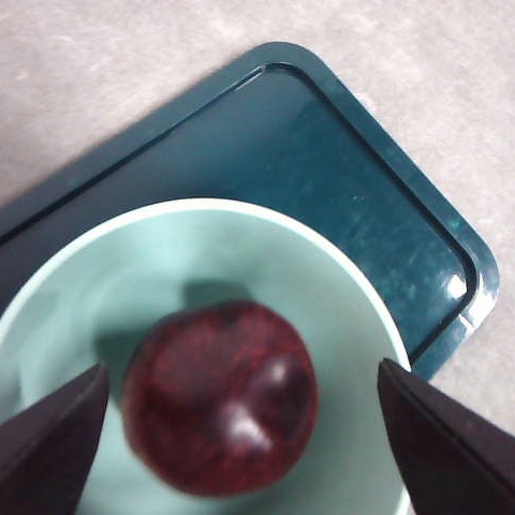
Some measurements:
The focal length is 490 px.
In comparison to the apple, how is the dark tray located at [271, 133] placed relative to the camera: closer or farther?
Farther.
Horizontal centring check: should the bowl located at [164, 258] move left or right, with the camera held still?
Right.
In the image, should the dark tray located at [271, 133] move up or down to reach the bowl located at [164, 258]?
Down.
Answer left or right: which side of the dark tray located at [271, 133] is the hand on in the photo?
Left.
